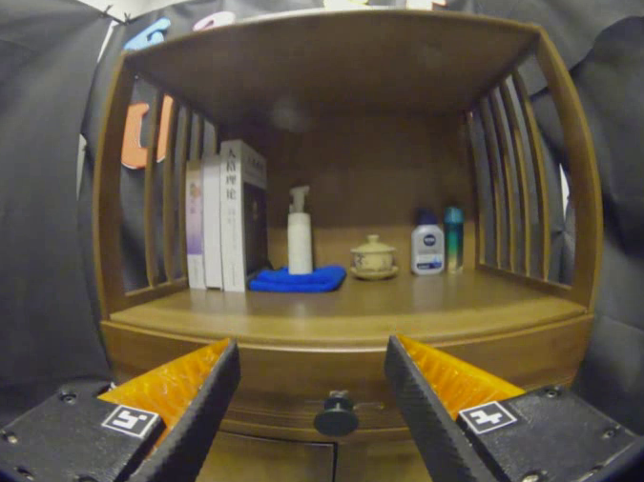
1. I need to know which is nearer the camera, the spot at pixel <177, 217> or the spot at pixel <384, 198>.
the spot at pixel <177, 217>
2. distance from camera to the spot at pixel <185, 88>? No need to be exact. Don't use digits.
forty centimetres
3. The spot at pixel <177, 217> to the spot at pixel <365, 421>, how far? No need to be exact. Don't use digits.
forty-three centimetres
4. If you measured straight from the spot at pixel <109, 324> to the spot at pixel <185, 88> with a ruler, what would you get? No need to be exact. Don't use digits.
forty-two centimetres
5. Say the depth of the spot at pixel <337, 24>. No need to be exact. Don't use digits.
twenty-six centimetres
